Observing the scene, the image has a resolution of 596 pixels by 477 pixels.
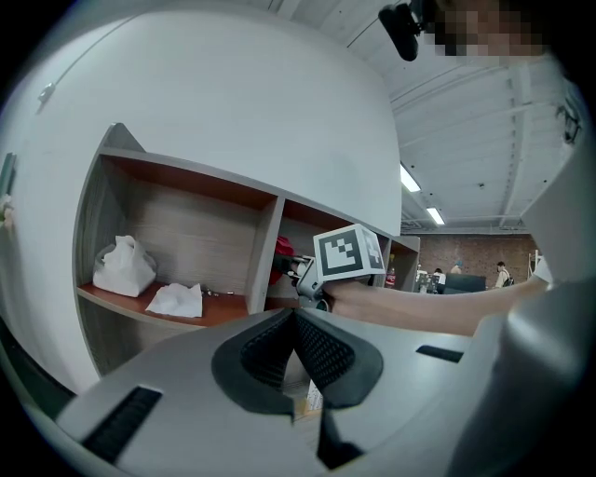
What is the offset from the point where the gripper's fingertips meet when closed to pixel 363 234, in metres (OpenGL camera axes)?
(0.075, 0.059, -0.058)

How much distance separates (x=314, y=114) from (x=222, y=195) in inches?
16.38

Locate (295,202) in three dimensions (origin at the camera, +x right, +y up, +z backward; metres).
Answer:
(-0.004, 0.058, -0.219)

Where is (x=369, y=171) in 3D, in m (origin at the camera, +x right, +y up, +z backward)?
(0.285, 0.268, -0.495)

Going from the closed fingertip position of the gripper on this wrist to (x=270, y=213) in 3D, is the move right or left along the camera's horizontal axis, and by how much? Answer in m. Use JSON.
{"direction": "left", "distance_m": 0.052}

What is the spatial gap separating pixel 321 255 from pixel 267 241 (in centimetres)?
7.8

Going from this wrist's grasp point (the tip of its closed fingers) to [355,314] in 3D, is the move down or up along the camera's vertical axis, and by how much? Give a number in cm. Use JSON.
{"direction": "down", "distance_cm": 5.2}

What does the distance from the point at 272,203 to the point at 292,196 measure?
36 mm

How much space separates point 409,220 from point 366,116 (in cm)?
504.0

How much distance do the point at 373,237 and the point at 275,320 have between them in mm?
177

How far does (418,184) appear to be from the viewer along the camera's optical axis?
180.1 cm

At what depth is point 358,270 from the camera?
6.06 inches

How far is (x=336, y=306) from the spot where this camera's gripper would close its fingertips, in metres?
0.100

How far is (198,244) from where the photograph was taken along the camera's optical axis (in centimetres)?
25.9

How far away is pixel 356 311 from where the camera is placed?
17.3 cm

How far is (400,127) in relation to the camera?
4.307 ft

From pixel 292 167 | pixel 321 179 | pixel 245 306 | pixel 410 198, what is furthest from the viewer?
pixel 410 198

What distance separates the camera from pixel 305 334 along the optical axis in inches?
3.38

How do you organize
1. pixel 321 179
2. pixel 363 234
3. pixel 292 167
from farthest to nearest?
pixel 321 179, pixel 292 167, pixel 363 234

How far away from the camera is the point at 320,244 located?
7.45 inches

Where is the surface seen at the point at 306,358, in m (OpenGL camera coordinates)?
(0.006, -0.084, -0.081)

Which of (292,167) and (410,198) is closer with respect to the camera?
(292,167)

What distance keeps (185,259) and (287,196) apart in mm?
248

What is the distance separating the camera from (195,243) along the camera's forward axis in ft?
0.840

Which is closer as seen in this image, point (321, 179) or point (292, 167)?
point (292, 167)

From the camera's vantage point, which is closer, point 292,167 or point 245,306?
point 245,306

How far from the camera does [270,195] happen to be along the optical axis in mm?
203
